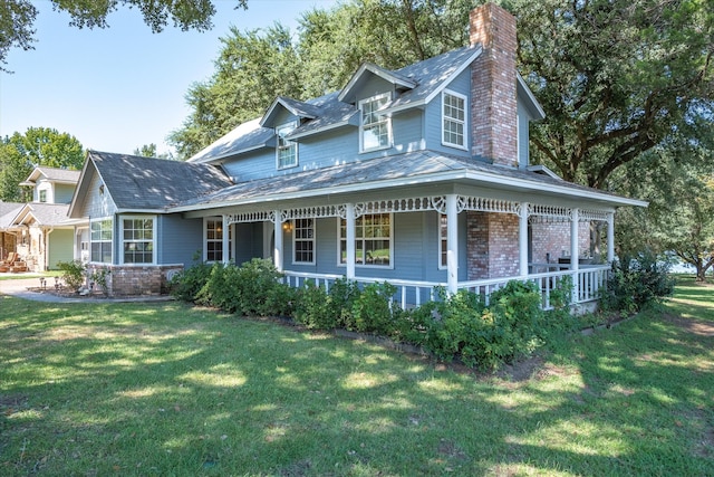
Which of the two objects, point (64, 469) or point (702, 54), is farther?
point (702, 54)

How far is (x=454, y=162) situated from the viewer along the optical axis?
7.93 metres

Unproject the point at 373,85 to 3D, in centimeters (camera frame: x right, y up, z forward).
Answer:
(45, 425, 1197)

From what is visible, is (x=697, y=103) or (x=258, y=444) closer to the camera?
(x=258, y=444)

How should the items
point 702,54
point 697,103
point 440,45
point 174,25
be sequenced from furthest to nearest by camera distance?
point 440,45
point 697,103
point 174,25
point 702,54

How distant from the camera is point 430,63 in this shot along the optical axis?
1265 centimetres

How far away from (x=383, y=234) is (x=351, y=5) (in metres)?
15.9

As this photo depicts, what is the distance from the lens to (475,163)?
9.73 metres

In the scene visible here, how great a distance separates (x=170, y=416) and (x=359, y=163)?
835cm

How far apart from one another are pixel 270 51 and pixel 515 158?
87.5 feet

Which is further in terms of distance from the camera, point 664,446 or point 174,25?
point 174,25

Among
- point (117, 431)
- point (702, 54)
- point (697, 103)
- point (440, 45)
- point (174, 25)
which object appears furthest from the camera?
point (440, 45)

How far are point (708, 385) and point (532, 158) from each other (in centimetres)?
1849

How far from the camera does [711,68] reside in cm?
894

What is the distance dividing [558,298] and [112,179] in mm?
13901

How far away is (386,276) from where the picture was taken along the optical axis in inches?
441

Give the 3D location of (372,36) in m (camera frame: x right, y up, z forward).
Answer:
(0.75, 10.07, 21.47)

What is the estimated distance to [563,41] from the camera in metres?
15.7

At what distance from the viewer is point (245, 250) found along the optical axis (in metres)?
16.3

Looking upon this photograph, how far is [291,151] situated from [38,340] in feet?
29.9

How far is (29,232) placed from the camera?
28.2 m

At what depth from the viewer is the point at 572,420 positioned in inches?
191

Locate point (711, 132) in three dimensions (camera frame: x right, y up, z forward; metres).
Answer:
(12.20, 3.65, 14.83)
